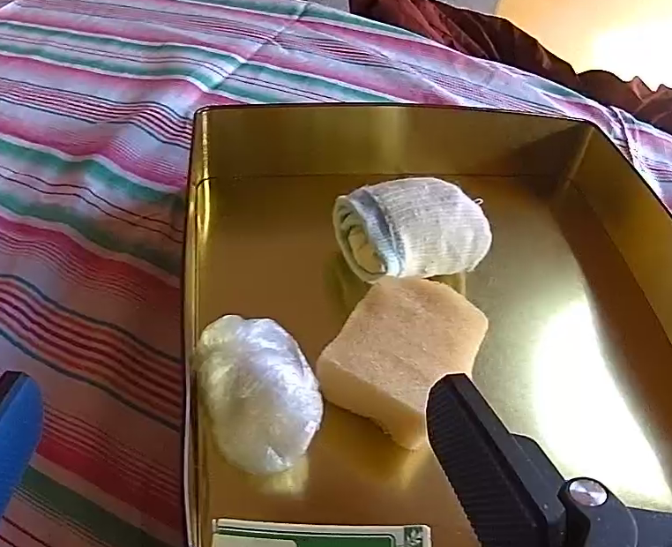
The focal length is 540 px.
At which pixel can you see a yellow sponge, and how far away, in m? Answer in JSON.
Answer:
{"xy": [400, 357], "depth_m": 0.207}

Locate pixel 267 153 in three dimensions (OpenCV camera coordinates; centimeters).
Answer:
(-4.0, -7.1, 31.8)

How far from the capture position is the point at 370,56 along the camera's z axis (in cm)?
46.6

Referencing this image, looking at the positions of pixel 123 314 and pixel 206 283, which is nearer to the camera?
pixel 123 314

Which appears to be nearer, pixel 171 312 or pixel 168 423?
pixel 168 423

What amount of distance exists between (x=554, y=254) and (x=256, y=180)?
19.3 cm

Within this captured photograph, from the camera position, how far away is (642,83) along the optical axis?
1.692 ft

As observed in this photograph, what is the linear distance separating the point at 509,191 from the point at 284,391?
235 millimetres

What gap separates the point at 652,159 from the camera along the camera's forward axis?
0.449m

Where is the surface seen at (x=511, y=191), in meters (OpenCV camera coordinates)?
(0.122, -0.054, 0.358)

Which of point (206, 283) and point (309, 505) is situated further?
point (206, 283)

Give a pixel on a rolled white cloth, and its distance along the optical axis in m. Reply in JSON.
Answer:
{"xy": [414, 228], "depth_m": 0.264}

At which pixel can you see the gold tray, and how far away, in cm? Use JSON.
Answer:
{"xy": [669, 263], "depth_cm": 28.7}

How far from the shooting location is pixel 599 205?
0.347 meters

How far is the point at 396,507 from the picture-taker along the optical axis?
0.205 metres

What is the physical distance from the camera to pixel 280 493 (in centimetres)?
20.1

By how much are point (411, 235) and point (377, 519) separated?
0.132 meters

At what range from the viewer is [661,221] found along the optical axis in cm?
29.1

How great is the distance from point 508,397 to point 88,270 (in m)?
0.220

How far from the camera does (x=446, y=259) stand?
0.905 ft
